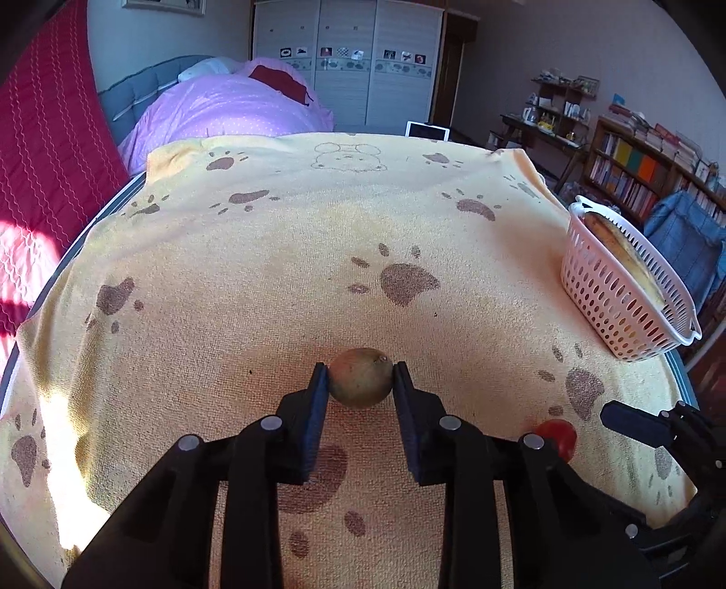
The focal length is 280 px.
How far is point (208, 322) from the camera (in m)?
0.158
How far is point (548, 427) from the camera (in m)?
0.110
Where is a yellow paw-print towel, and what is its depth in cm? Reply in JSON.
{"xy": [282, 281], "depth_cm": 18.5}
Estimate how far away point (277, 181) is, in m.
0.285
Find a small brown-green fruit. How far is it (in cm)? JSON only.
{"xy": [361, 377], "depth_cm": 10.9}
